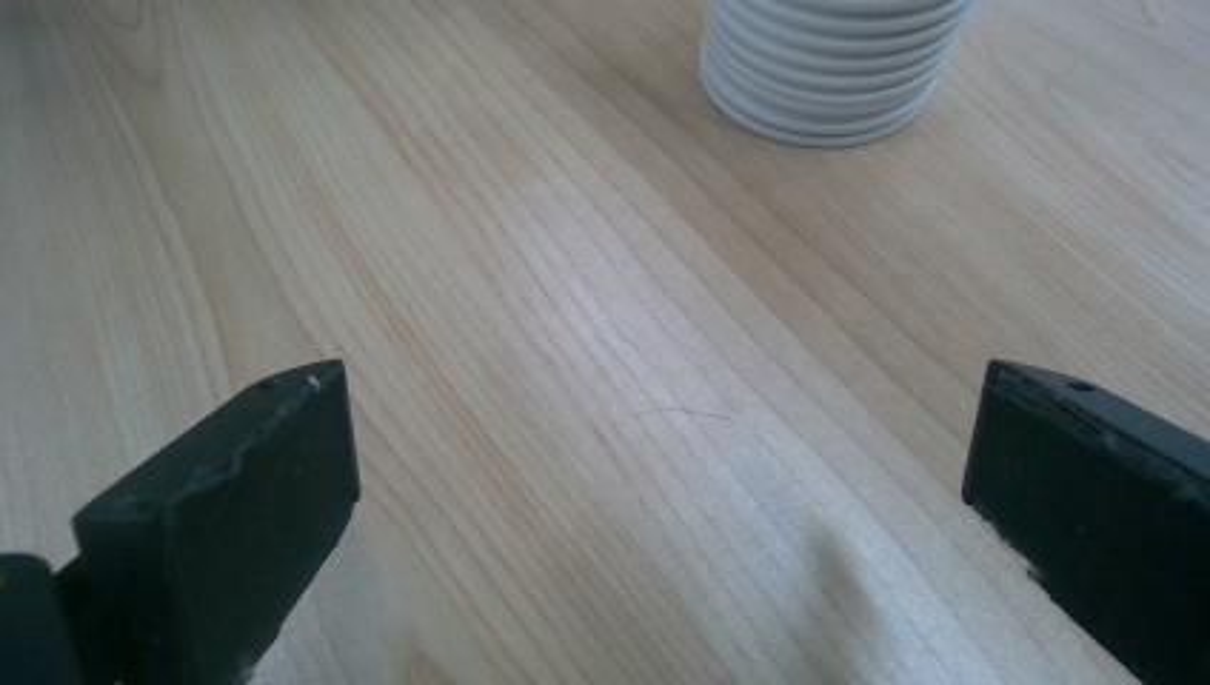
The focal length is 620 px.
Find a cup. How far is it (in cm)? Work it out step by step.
Position in the image: (820, 67)
Endpoints: (703, 74), (937, 74)
Apparent size = 937 − 703 = 234 px
Actual size ≈ 6.5 cm
Distance = focal length × actual size ÷ apparent size = 620 × 6.5 ÷ 234 = 17.2 cm
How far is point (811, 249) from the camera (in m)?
0.165
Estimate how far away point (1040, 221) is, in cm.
16.5
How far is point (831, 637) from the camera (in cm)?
12.0
